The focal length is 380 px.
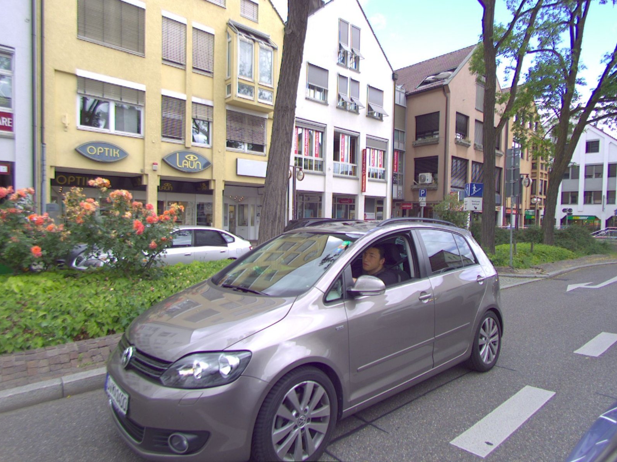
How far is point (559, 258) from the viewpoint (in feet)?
48.1

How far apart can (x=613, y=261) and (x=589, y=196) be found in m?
47.7

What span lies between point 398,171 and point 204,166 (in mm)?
17431

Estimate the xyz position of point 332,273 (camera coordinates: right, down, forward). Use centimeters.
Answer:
(27, 47, 439)

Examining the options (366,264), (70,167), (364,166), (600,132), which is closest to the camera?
(366,264)

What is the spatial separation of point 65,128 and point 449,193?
885 inches

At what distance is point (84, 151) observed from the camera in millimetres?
14784

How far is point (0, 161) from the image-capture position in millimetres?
13509

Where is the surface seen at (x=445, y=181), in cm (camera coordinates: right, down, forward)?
(1023, -355, 2855)

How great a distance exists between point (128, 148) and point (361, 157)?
14828 millimetres

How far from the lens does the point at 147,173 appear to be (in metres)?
16.5

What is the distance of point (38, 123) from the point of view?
13861 mm

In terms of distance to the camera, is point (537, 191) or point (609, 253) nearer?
point (609, 253)

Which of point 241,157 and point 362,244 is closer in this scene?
point 362,244

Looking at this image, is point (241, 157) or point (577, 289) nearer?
point (577, 289)

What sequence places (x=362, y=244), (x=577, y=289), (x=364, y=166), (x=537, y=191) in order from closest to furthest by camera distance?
(x=362, y=244), (x=577, y=289), (x=364, y=166), (x=537, y=191)

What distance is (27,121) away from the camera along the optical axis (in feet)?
44.8

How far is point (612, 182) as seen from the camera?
49459 mm

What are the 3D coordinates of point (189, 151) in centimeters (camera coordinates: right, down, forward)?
(-553, -357, 1763)

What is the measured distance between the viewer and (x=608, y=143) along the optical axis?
49588mm

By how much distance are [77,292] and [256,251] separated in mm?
2596

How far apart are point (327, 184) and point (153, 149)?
10684mm

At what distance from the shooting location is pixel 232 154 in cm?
1935
